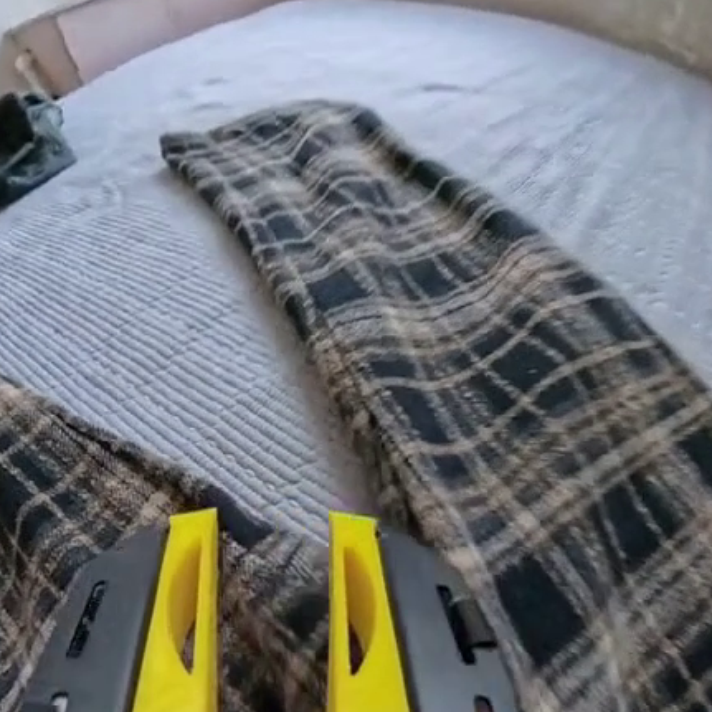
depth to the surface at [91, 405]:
316mm
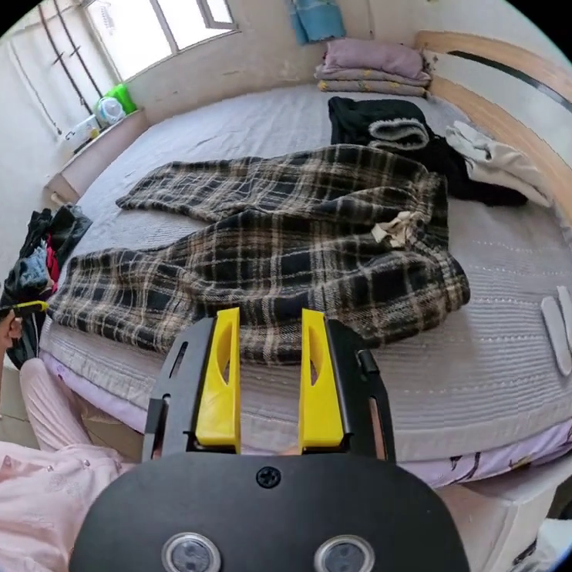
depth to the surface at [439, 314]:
232mm
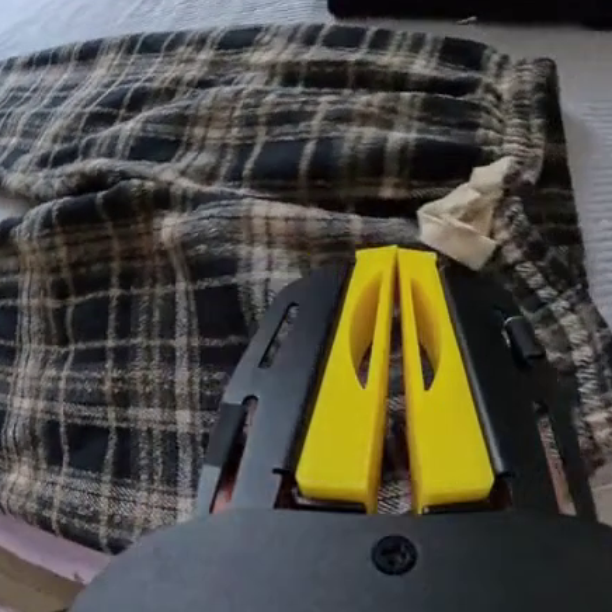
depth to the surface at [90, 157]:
333mm
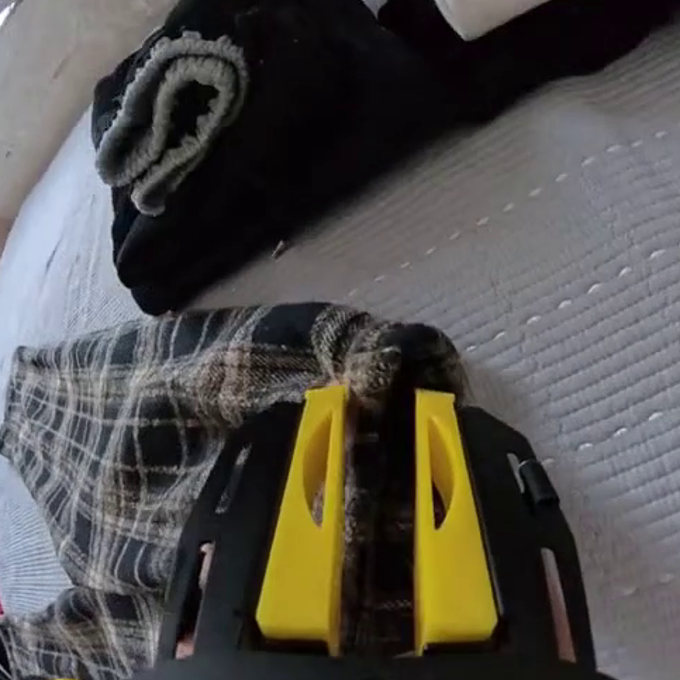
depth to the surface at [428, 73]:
208mm
